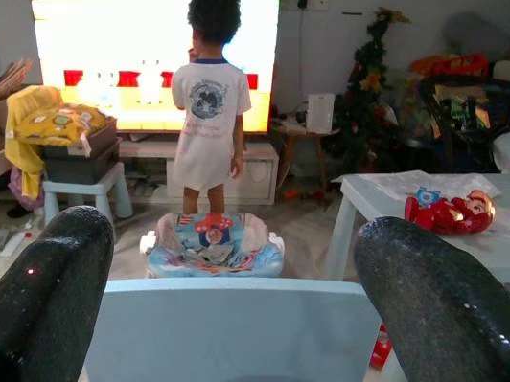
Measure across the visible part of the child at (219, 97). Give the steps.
Real size ≈ 25.6 cm
Edges: (174, 99), (248, 97)
Size in the image = √((248 − 174)² + (99 − 97)²) = 74 px
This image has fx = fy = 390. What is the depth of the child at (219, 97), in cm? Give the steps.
Distance from the camera = focal length × real size ÷ size in the image = 390 × 25.6 ÷ 74 = 134.9 cm
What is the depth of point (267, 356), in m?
0.474
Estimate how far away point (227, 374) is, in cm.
48.0
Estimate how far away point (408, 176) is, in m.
1.218
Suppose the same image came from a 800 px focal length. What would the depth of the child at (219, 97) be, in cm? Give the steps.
Distance from the camera = focal length × real size ÷ size in the image = 800 × 25.6 ÷ 74 = 276.8 cm
